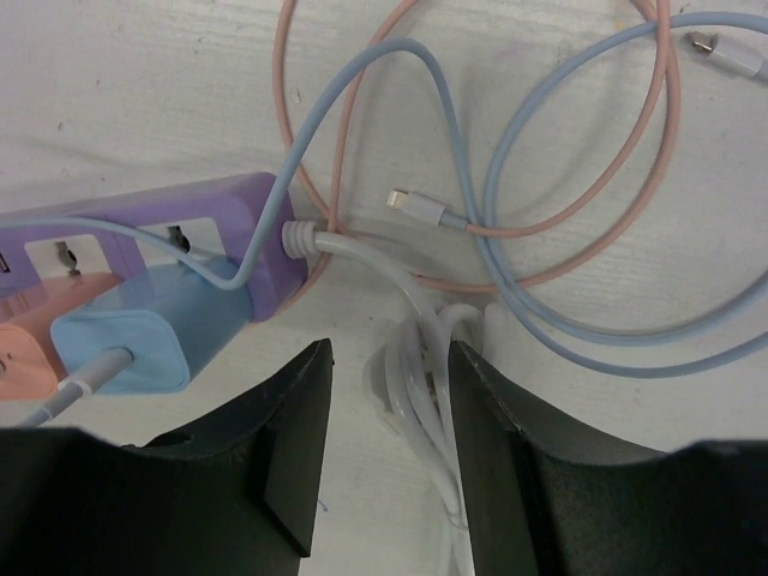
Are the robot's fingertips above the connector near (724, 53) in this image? nope
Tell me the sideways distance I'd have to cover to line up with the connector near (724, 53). right 4in
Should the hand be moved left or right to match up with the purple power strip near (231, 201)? left
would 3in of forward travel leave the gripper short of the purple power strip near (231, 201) nope
